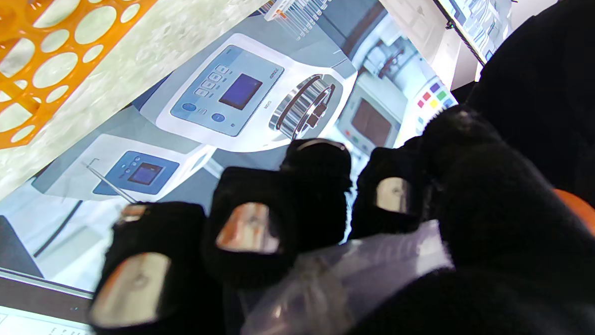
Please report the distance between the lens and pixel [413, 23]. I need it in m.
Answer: Around 2.2 m.
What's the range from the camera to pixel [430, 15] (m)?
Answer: Around 2.3 m.
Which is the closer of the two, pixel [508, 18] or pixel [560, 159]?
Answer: Pixel [560, 159].
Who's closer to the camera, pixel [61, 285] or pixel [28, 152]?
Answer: Pixel [28, 152].
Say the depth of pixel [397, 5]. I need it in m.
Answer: Around 2.2 m.
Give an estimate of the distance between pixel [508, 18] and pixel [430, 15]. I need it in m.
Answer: Around 0.6 m.
